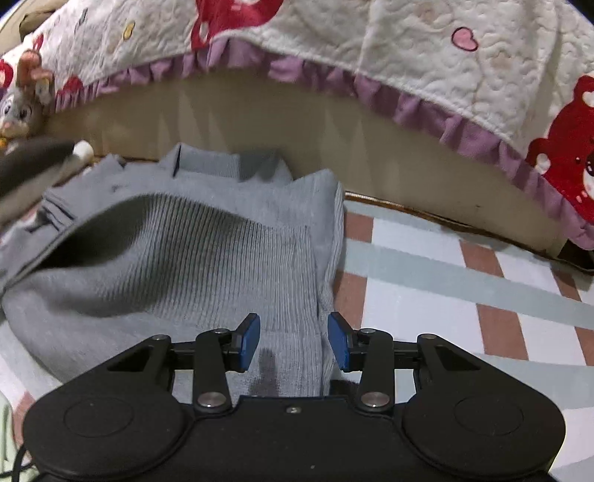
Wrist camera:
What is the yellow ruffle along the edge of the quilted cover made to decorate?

The quilted cover's edge, but the ruffle is purple.

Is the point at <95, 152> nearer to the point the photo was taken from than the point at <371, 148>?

no

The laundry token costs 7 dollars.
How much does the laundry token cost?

7 dollars

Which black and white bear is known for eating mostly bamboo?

The giant panda

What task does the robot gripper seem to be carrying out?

It seems to be handling or folding a piece of grey clothing.

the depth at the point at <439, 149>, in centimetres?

34.0 cm

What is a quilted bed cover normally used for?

It is used to cover a bed and keep people warm.

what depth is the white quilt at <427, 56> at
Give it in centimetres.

25.2 cm

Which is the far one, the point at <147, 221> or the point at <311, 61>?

the point at <311, 61>

